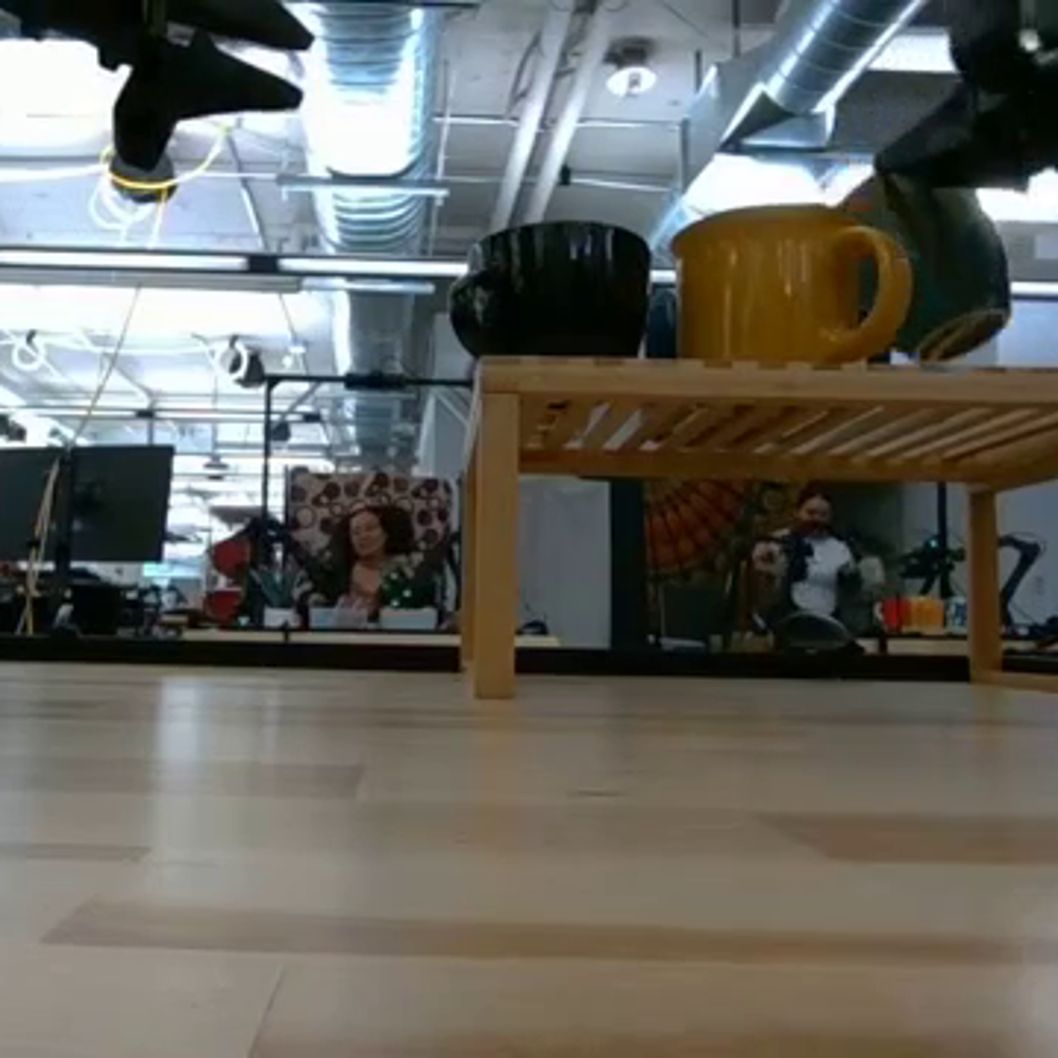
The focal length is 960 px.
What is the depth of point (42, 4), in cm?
48.6
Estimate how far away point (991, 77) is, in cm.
47.7
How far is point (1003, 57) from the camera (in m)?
0.470
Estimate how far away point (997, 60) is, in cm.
47.0
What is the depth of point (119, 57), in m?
0.509
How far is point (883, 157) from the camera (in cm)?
58.4
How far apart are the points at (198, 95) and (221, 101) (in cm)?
1.3
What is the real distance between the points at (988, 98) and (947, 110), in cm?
6.4
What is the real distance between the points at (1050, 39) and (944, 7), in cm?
7.4
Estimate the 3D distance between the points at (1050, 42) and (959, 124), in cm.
5.3
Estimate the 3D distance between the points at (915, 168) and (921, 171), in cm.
0.5
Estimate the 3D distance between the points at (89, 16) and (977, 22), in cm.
43.9
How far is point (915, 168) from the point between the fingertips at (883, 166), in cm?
1.9
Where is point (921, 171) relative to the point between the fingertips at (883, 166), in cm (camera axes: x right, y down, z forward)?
1.6, 0.9, -1.5
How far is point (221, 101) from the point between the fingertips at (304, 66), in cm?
4.9
